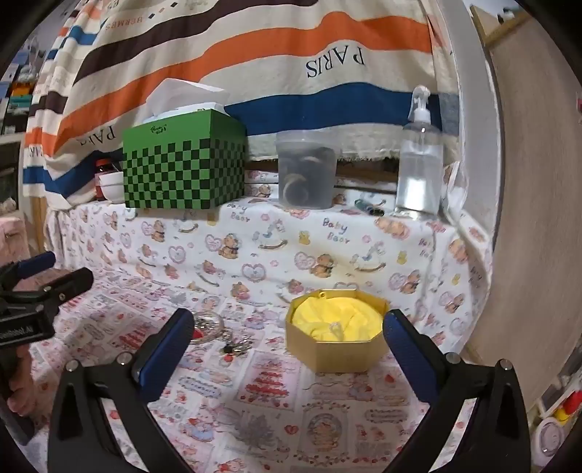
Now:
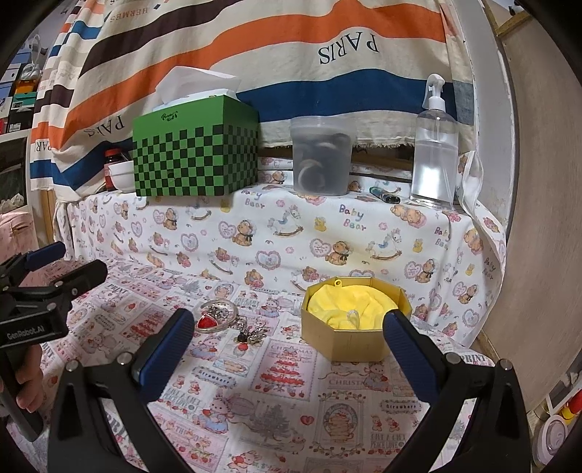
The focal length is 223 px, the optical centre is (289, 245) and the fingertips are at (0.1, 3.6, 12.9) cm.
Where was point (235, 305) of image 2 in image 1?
[221, 317]
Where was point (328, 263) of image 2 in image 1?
[313, 275]
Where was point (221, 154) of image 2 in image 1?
[207, 168]
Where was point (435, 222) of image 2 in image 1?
[420, 233]
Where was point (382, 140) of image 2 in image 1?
[367, 153]
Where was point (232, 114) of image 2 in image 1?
[219, 128]
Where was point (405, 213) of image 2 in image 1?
[389, 226]
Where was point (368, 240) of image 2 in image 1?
[352, 253]
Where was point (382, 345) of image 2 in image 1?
[367, 355]
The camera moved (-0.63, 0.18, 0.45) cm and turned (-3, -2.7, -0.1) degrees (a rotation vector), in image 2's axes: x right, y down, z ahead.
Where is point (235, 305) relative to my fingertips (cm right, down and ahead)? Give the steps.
Match in image 1: (221, 317)
Lens distortion: small
Without the rotation = (221, 317) rotated by (3, 2.7, 0.1) degrees = (233, 303)
Disparity in x = 233 - 235 = -2 px, too small to triangulate
Depth ≈ 28.2 cm
Right of the camera ≈ -7.1 cm
Down from the camera ≈ 8.0 cm
From the fingertips = (right, down, depth) - fingertips = (-7.1, 8.0, 28.2) - (0.1, 3.6, 12.9) = (-7.2, 4.4, 15.3) cm
Would closing now pinch that exact spot? no
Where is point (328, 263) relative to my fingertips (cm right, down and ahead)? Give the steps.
Match in image 1: (313, 275)
Lens distortion: small
Without the rotation = (313, 275) rotated by (3, 2.7, 0.1) degrees = (323, 263)
Disparity in x = 323 - 328 = -5 px, too small to triangulate
Depth ≈ 29.5 cm
Right of the camera = (x - centre x) · depth / focal length = (328 - 289) · 29.5 / 223 = 5.2 cm
Down from the camera = (y - centre y) · depth / focal length = (263 - 245) · 29.5 / 223 = 2.4 cm
From the fingertips = (right, down, depth) - fingertips = (5.2, 2.4, 29.5) - (0.1, 3.6, 12.9) = (5.1, -1.2, 16.6) cm
Would closing now pinch that exact spot? no
